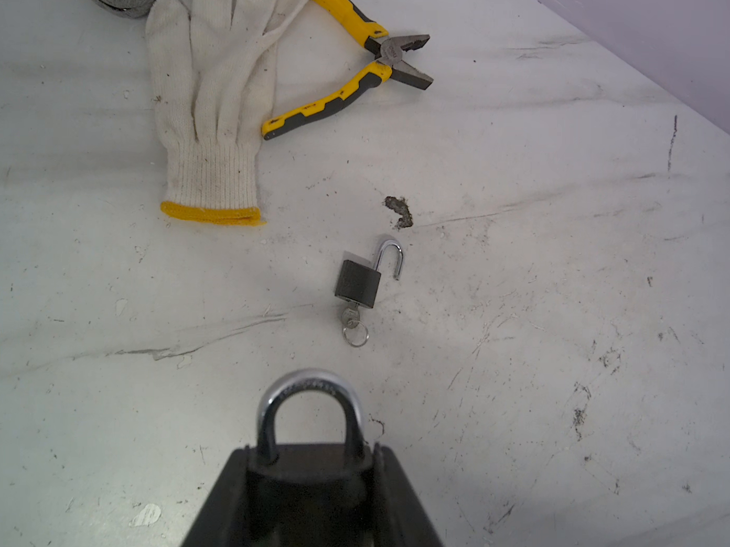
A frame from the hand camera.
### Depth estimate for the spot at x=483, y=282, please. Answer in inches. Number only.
13.5

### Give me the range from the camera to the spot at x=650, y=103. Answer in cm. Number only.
46.1

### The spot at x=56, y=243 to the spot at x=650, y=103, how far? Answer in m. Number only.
0.608

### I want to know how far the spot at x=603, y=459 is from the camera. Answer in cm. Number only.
37.7

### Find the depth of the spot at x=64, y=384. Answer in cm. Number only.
20.1

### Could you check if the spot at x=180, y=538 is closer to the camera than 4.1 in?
no

